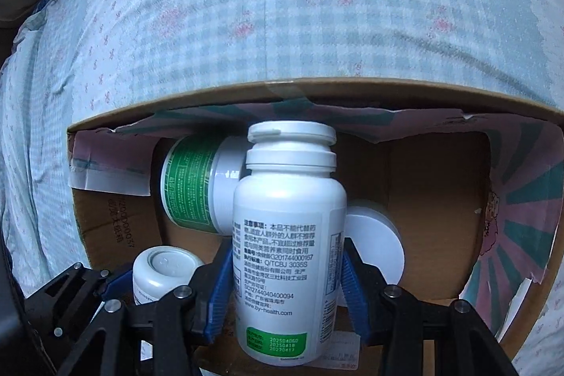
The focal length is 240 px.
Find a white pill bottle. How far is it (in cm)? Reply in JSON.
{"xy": [290, 208], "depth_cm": 8.4}
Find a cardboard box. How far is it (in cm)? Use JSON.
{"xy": [431, 179], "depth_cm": 14.9}
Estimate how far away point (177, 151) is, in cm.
13.9
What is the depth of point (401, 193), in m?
0.158
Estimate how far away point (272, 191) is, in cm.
8.6
